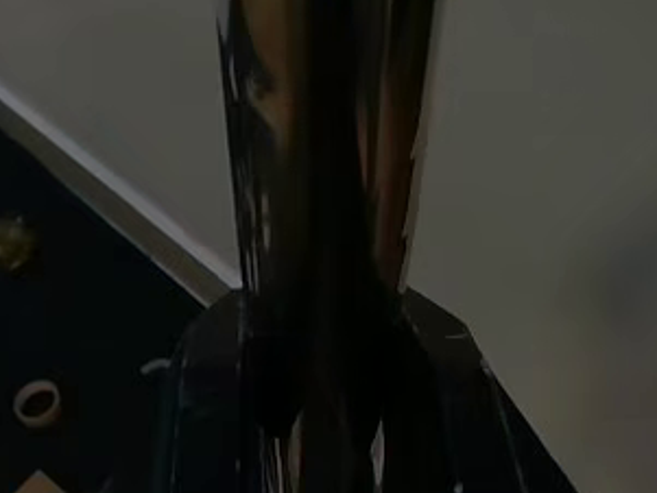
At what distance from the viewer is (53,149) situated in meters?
1.117

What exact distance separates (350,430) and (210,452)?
27 mm

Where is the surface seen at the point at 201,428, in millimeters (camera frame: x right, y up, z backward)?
(-10, -15, -73)

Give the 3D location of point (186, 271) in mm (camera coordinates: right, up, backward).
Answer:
(-161, -30, -1014)

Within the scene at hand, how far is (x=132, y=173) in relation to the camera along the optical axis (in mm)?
978

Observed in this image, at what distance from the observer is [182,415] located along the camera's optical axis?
0.245ft

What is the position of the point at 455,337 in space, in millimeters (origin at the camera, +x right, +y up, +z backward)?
(13, -9, -90)

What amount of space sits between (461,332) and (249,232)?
0.024 metres

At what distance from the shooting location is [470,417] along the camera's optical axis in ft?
0.257

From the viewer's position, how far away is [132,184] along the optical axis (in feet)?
3.311

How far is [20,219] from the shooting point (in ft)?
3.610

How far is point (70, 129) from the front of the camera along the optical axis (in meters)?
1.049

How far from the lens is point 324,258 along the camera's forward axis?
3.25 inches

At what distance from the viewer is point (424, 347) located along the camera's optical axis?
0.288ft
